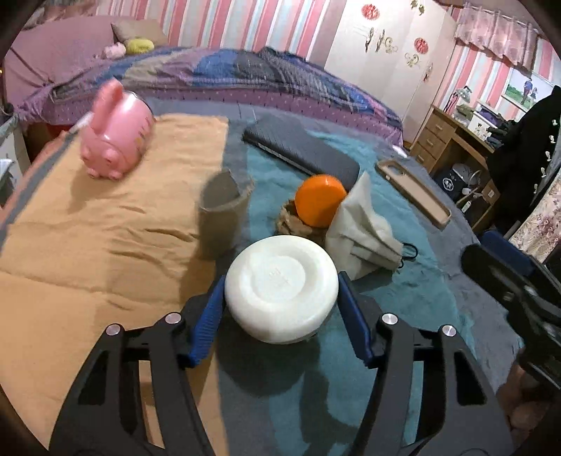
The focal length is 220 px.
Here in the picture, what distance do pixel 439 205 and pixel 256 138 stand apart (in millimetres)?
310

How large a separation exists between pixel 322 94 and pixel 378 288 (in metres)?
0.799

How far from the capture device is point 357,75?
5.801 feet

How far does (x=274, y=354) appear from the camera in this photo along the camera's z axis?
113 millimetres

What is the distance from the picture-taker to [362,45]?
1508 millimetres

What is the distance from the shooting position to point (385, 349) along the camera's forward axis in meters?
0.061

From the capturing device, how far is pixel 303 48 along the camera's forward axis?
6.446ft

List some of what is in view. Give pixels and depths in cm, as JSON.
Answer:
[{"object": "orange cloth", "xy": [105, 228], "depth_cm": 13.0}, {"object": "small brown crumpled scrap", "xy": [292, 221], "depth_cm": 16.1}, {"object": "round white lid-like disc", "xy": [282, 288], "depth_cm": 9.9}]

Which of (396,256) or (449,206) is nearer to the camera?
(396,256)

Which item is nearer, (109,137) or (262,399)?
(262,399)

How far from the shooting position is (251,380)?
9.8cm

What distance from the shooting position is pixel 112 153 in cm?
14.2

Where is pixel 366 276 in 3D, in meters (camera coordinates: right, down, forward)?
(0.073, 0.045, 0.170)

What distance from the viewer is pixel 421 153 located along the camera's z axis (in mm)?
1804

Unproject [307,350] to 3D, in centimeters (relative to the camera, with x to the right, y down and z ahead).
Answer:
(1.7, 8.0, 11.9)

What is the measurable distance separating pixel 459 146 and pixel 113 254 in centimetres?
240.5

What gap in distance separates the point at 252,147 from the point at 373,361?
0.808ft

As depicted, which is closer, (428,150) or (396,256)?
(396,256)
